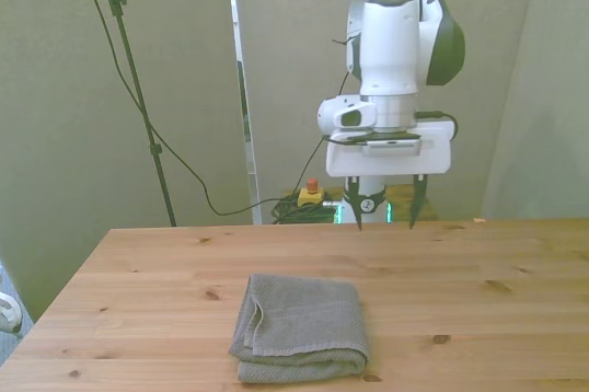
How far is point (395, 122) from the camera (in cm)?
64.3
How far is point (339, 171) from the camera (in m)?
0.707
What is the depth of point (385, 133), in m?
0.663
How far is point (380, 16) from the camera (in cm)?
59.3
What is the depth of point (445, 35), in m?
0.669
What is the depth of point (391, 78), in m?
0.621
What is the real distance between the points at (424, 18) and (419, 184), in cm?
29.1
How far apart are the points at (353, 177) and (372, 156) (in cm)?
4.9
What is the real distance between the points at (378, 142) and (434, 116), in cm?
9.3
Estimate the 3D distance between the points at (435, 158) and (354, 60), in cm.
20.0
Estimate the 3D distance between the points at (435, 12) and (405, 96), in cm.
20.4
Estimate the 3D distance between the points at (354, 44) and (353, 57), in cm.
1.9
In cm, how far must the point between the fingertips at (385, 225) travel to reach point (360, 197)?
7.1
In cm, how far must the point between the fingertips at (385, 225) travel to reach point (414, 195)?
7.2
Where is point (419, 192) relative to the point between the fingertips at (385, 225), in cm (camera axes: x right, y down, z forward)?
4.8, -5.1, -4.2
